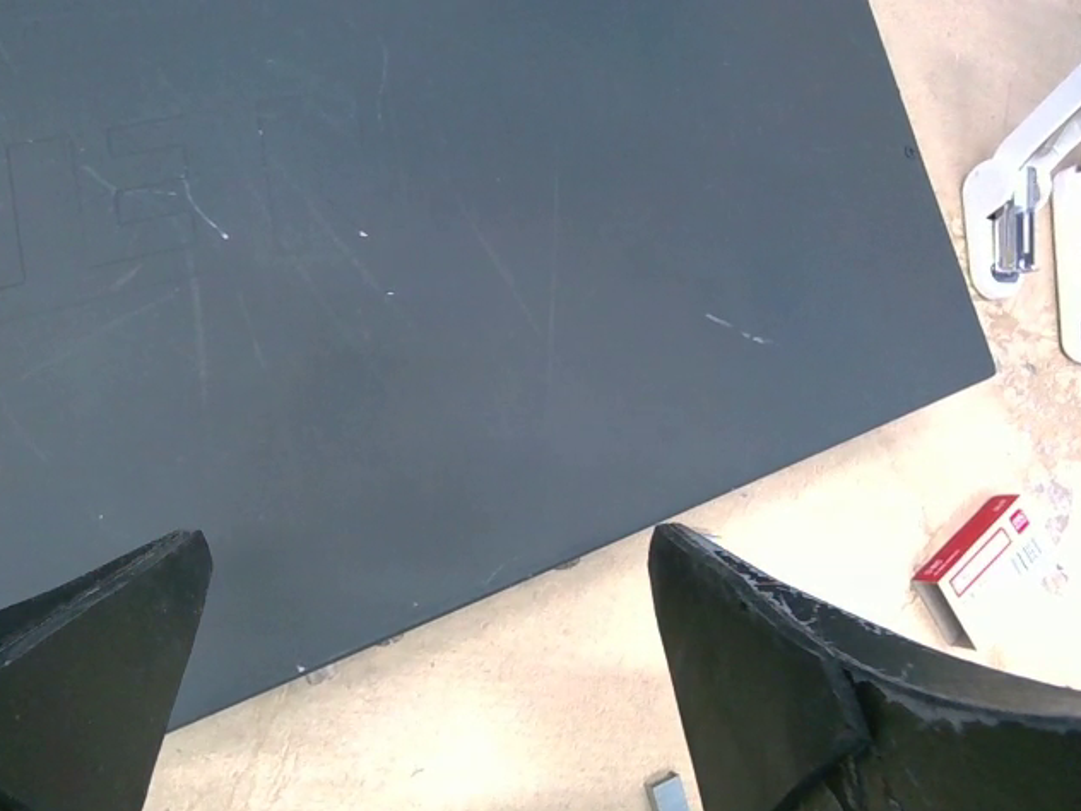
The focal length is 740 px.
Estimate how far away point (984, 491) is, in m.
0.35
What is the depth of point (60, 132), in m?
0.20
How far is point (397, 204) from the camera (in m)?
0.23
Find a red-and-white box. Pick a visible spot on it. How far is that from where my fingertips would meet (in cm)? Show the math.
Where the fingertips would meet: pixel (429, 542), depth ≈ 14.8 cm
Red-and-white box: pixel (992, 563), depth ≈ 33.1 cm
Ahead = object depth - fingertip depth = 33.1 - 14.8 = 18.3 cm
Right of the fingertips ≈ 24.7 cm
Down from the fingertips ≈ 4.1 cm
Total distance = √(ahead² + right² + down²) = √(18.3² + 24.7² + 4.1²) = 31.0 cm
